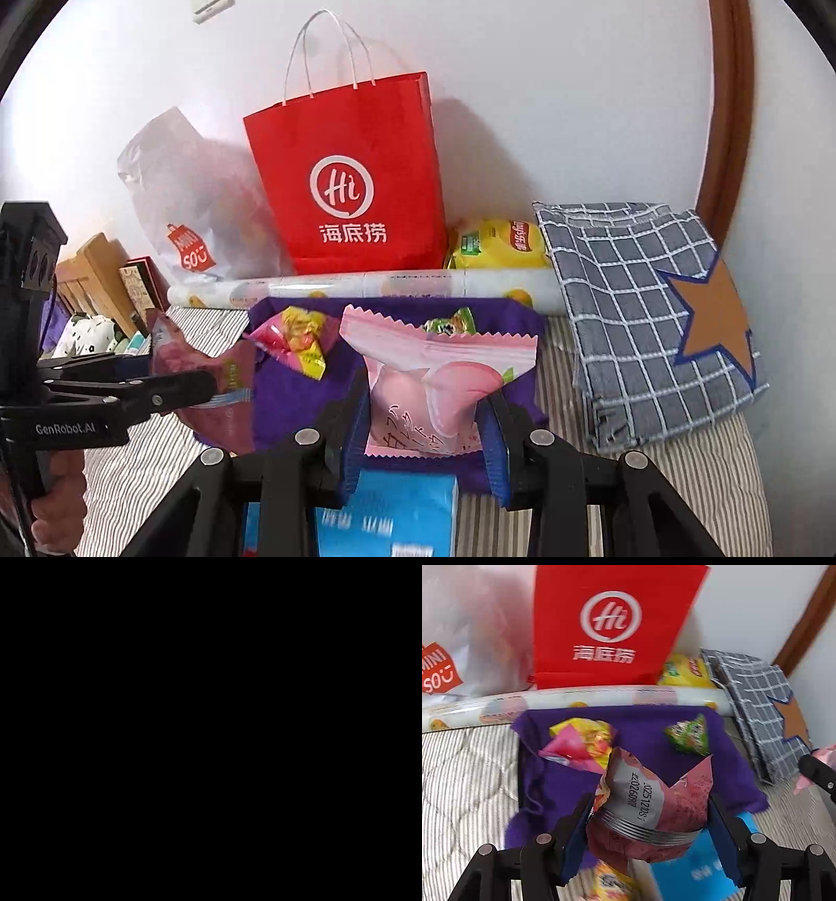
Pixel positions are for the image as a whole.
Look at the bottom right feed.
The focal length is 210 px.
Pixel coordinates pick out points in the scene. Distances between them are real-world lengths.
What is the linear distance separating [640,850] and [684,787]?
0.040 metres

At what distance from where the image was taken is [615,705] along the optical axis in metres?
0.326

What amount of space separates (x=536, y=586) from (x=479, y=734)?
23.3 centimetres

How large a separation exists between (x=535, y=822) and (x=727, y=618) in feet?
1.794

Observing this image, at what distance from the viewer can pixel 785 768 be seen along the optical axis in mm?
334

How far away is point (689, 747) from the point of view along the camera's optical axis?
31.5 cm

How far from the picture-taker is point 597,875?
0.164 metres

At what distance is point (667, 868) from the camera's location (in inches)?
6.58

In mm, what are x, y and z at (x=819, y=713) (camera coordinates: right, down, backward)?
(563, -68, -437)

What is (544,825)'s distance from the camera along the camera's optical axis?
8.58 inches

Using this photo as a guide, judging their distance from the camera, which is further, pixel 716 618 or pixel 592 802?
pixel 716 618

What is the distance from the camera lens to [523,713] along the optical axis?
27.5cm

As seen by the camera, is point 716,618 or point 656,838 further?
point 716,618

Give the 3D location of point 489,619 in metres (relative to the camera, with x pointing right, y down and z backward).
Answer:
(-0.204, -0.162, -0.220)

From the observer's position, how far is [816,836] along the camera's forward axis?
27.0cm

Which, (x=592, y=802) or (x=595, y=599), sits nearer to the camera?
(x=592, y=802)

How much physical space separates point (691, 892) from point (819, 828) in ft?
1.263
